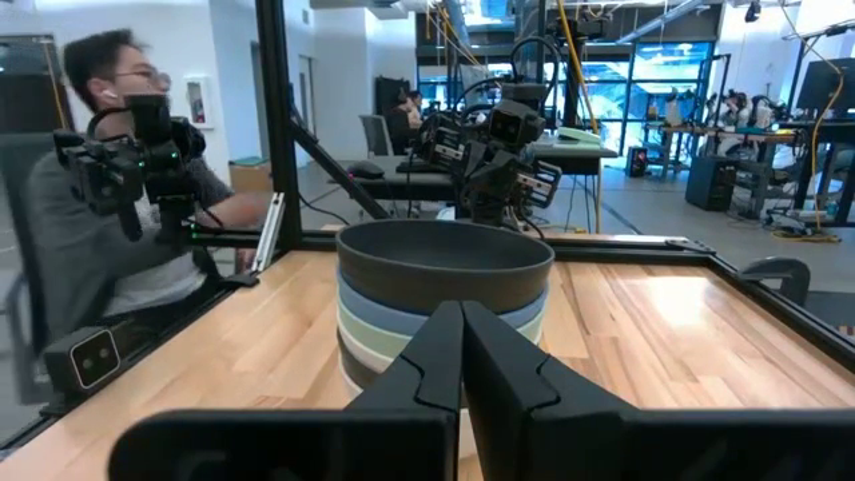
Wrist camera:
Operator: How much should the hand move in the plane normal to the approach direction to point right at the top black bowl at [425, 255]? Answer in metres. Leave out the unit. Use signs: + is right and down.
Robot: [-0.010, 0.087]
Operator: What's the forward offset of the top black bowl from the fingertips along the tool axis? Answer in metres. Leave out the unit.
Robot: 0.253
